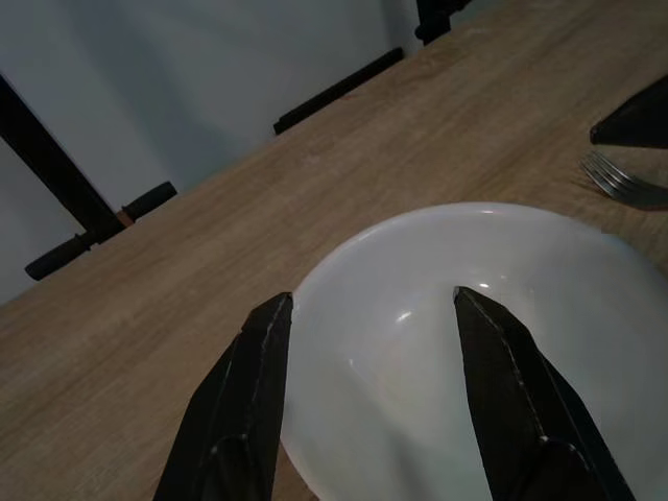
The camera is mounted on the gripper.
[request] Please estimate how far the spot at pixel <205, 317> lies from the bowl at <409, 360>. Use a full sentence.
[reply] The bowl at <409, 360> lies at a distance from the spot at pixel <205, 317> of about 13.5 cm.
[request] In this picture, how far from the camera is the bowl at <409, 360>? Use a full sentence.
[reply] Looking through the camera, the bowl at <409, 360> is about 19.8 cm away.
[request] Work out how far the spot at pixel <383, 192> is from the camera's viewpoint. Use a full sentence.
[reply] The depth of the spot at pixel <383, 192> is 31.4 cm.
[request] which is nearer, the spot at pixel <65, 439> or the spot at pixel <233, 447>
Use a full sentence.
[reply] The nearer to the camera, of the spot at pixel <65, 439> and the spot at pixel <233, 447>, is the spot at pixel <233, 447>.
